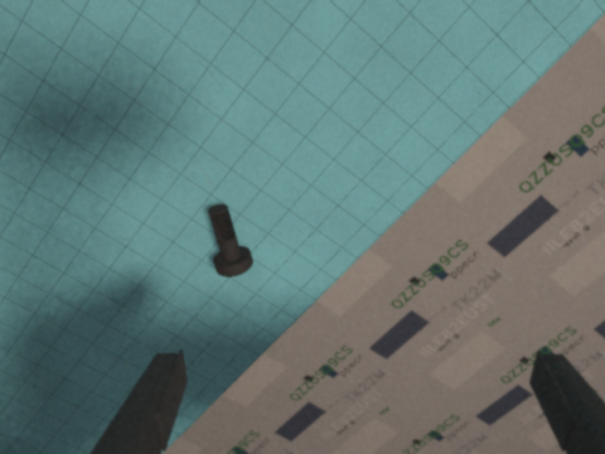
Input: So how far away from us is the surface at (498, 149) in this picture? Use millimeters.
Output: 1023 mm.
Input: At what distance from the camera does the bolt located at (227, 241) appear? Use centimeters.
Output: 20.0 cm.
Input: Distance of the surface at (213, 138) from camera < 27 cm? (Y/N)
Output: Y.
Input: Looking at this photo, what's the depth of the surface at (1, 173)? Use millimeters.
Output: 201 mm.
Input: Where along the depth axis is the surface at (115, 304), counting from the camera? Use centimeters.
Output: 23.0 cm.
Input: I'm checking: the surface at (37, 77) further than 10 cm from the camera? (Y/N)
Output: Y.
